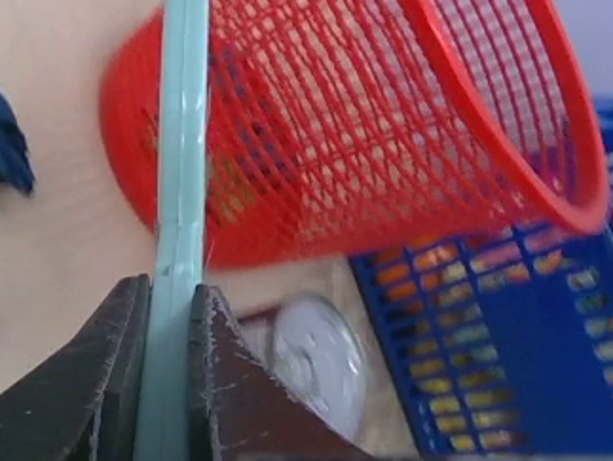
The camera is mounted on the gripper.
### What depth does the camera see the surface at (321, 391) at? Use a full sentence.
Relative to the camera, the surface at (321, 391) sits at a depth of 34.5 cm.

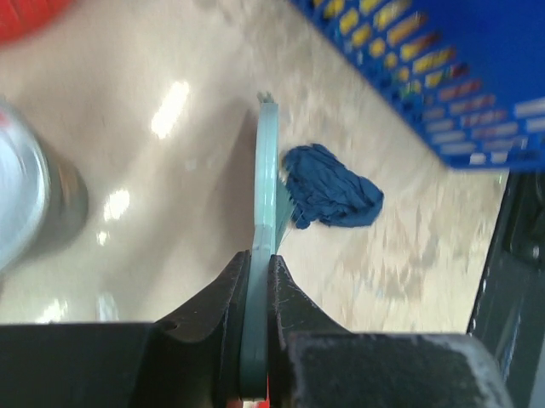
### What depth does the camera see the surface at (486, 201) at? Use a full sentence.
Relative to the camera, the surface at (486, 201) sits at a depth of 36.9 cm.

